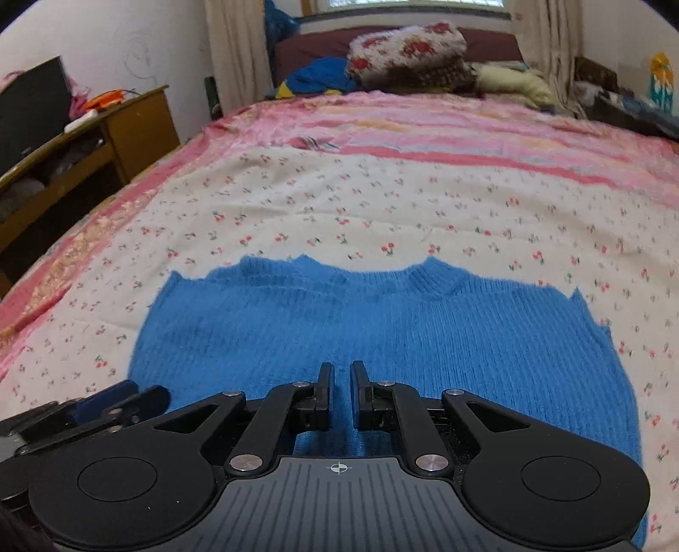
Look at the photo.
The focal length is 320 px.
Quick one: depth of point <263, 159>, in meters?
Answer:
0.467 meters
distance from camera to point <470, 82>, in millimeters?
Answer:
1239 millimeters
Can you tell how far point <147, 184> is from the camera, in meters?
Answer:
0.599 meters
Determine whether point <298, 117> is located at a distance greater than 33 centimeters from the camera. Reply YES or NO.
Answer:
YES
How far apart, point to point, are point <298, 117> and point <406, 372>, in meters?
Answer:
0.819 meters
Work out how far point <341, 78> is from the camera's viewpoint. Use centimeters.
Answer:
146.2 centimeters
